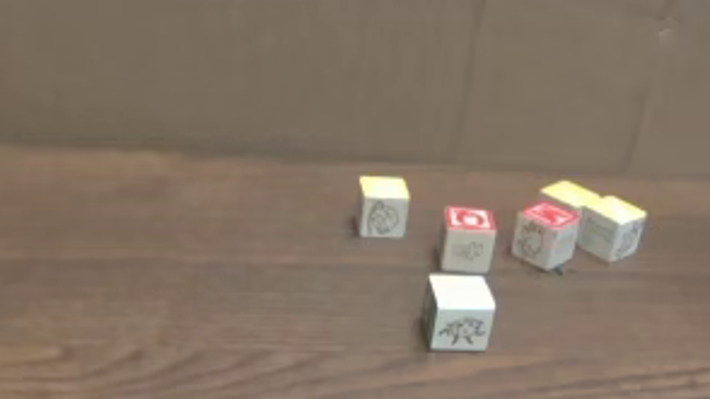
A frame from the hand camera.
* **farther object (the whitish block at (462, 308) | the small pale block at (549, 223)):** the small pale block
